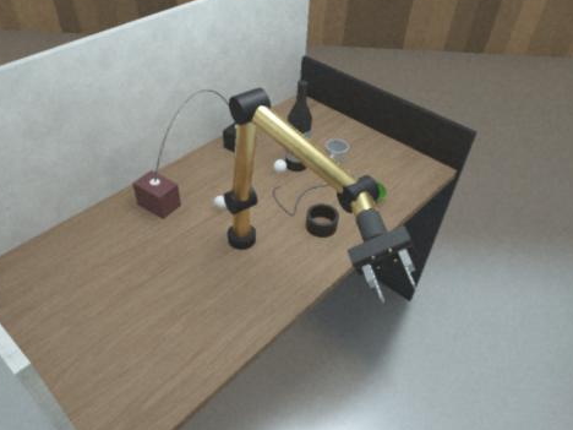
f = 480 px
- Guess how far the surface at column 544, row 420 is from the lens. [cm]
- 178 centimetres
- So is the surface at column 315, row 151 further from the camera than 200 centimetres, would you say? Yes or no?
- no
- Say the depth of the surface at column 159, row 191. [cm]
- 137 centimetres
